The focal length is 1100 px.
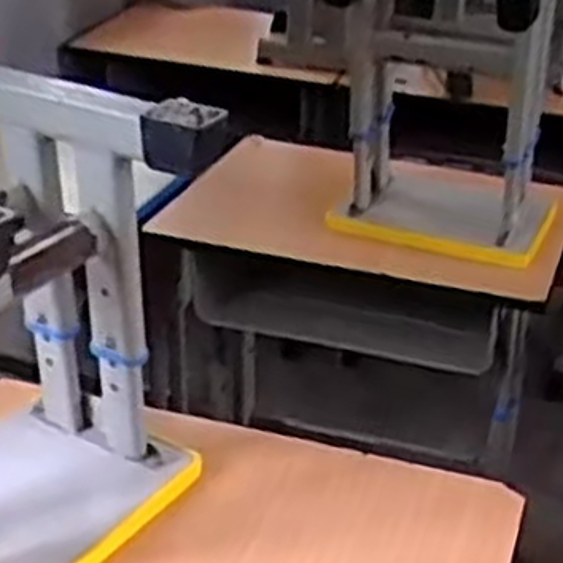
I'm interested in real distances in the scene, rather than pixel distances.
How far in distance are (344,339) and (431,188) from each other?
1.045 ft

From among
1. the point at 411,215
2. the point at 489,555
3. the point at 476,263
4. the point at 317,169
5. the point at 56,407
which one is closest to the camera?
the point at 489,555

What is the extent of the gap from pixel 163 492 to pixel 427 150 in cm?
132.7

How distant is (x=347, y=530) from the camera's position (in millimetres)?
1084

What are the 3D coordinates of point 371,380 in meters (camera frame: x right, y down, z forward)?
(0.170, 0.189, 2.065)

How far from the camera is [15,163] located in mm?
1085

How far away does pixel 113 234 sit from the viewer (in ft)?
3.528

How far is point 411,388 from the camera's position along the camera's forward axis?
2.033 m

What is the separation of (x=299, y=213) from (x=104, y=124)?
2.693 ft

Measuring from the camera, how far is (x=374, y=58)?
170.9 cm

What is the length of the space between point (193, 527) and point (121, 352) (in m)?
0.191

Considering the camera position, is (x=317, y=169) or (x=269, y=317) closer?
(x=269, y=317)

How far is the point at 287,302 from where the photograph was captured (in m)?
1.781

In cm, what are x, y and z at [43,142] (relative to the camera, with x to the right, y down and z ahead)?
(-22.2, -13.0, 105.7)

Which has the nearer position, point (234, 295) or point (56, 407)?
point (56, 407)

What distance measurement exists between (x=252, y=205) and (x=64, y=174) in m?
0.755

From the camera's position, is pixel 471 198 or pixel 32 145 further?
pixel 471 198

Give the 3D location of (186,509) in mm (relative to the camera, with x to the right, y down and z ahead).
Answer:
(-95, 230, 1109)

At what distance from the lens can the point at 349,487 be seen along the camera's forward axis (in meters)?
1.141

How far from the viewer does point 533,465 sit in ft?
7.145

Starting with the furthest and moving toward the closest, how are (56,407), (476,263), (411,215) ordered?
(411,215) > (476,263) > (56,407)

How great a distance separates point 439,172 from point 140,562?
108.6 centimetres

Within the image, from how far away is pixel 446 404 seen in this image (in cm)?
203.4
